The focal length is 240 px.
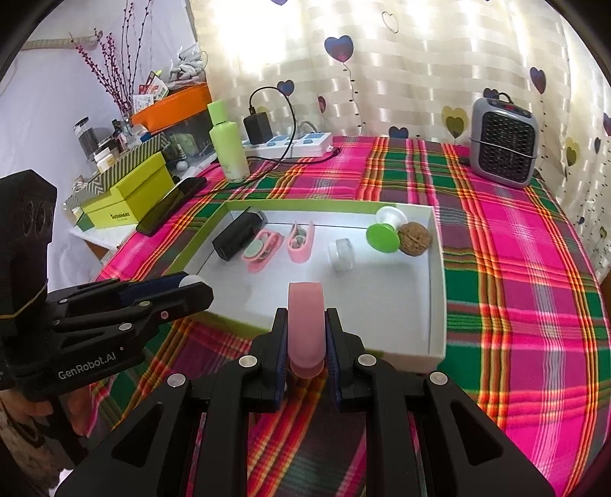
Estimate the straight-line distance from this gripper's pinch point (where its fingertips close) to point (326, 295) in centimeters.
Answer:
7.1

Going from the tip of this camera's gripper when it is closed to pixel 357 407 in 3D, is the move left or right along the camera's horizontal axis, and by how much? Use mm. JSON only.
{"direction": "right", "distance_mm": 17}

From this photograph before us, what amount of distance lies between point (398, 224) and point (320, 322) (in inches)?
5.60

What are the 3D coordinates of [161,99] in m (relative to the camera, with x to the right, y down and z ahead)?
(-0.355, -0.393, 0.407)

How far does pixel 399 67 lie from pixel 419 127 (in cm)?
14.6

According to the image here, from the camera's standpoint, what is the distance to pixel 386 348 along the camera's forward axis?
0.153 meters

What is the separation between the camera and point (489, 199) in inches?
9.52

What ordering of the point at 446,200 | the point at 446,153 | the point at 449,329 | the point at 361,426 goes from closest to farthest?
the point at 361,426 < the point at 449,329 < the point at 446,200 < the point at 446,153

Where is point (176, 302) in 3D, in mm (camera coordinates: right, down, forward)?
(-76, 27, 123)

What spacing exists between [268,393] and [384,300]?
138mm

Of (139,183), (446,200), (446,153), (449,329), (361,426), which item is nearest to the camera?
(361,426)

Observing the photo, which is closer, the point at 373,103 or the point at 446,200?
the point at 446,200

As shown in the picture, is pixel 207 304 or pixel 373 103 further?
pixel 373 103

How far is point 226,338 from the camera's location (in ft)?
0.606

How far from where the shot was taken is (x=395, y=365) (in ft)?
0.431

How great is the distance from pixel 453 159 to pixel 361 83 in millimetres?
246

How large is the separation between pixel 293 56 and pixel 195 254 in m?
0.498

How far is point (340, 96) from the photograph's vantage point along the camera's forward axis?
16.93 inches

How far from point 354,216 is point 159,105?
0.557 meters

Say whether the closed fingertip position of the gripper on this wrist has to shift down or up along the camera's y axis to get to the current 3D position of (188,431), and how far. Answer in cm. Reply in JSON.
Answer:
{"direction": "down", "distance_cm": 1.8}

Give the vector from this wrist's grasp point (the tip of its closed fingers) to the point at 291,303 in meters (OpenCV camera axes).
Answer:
(-0.007, -0.014, -0.016)

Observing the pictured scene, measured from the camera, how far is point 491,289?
160mm

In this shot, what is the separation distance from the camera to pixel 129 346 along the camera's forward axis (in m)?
0.076

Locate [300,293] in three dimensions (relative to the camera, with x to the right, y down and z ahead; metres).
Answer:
(-0.002, 0.018, 0.117)

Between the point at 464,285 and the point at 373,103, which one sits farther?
the point at 373,103

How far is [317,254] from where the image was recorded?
23.2 centimetres

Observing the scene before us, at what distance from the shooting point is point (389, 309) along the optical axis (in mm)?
175
